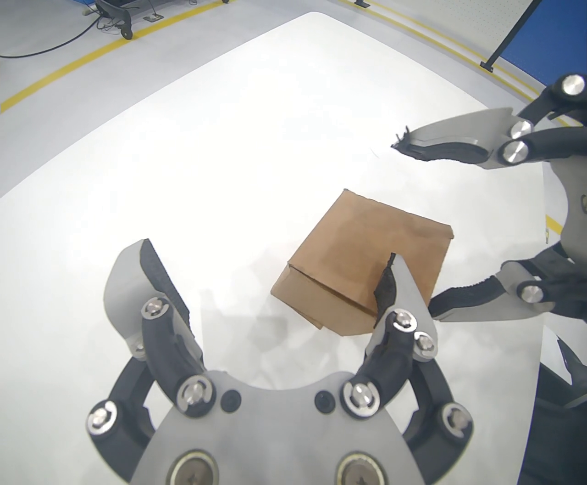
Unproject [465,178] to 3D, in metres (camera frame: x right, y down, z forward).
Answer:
(0.287, -0.104, 0.326)

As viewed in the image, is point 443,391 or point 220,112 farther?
point 220,112

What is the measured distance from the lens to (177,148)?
25.8 centimetres

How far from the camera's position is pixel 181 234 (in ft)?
0.712

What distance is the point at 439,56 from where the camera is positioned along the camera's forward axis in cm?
186.3

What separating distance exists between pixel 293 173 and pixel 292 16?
8.087ft

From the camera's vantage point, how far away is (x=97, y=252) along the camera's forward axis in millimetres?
197

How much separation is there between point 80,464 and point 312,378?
7.33 inches

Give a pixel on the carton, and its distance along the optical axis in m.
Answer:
[366,248], 0.140 m

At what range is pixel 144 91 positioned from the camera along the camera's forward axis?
3.829ft

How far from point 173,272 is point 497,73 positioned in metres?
3.244

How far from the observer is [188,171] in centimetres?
24.7

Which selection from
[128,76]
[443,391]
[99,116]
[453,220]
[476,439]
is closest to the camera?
[443,391]

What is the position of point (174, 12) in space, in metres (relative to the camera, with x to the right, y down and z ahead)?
(-0.854, -1.869, 1.597)

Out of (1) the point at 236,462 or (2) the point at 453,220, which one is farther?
(2) the point at 453,220

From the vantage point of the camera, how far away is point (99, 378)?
6.33 inches

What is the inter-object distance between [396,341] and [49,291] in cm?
26.2

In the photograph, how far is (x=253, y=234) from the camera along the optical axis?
230 mm
